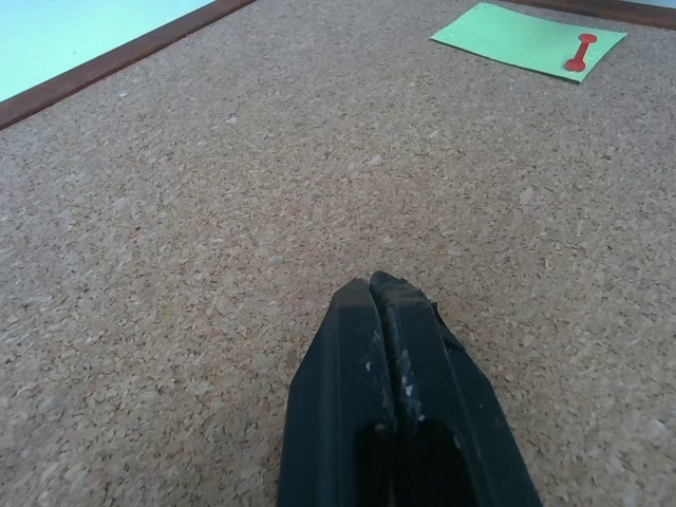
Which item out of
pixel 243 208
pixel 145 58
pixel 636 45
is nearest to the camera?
pixel 243 208

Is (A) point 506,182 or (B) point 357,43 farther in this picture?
(B) point 357,43

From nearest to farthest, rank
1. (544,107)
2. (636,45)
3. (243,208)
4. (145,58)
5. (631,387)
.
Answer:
(631,387) < (243,208) < (544,107) < (636,45) < (145,58)

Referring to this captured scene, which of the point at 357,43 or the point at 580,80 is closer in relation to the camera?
the point at 580,80

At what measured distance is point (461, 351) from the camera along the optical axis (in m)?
0.078

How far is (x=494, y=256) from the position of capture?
0.114 m

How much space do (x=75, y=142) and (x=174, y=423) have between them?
12.6 centimetres

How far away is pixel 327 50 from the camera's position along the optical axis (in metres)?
0.192

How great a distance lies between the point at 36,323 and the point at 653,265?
0.166m

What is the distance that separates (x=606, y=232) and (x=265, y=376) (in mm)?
101

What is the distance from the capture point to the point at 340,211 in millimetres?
128

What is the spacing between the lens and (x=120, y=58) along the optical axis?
0.657 feet

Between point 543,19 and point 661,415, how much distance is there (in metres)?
0.189

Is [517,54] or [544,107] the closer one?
[544,107]

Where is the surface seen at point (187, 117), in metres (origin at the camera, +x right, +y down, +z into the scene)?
(-0.060, -0.056, 0.165)

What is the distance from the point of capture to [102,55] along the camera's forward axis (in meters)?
0.205

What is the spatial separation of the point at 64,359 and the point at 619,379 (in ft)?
0.433

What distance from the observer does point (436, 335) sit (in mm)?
74

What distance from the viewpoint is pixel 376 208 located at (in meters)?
0.128

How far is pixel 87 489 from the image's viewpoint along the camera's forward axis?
0.085m

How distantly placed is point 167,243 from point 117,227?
2.0cm

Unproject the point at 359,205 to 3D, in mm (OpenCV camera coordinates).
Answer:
(7, -16, 129)

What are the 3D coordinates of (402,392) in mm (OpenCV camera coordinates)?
(10, 21, 63)
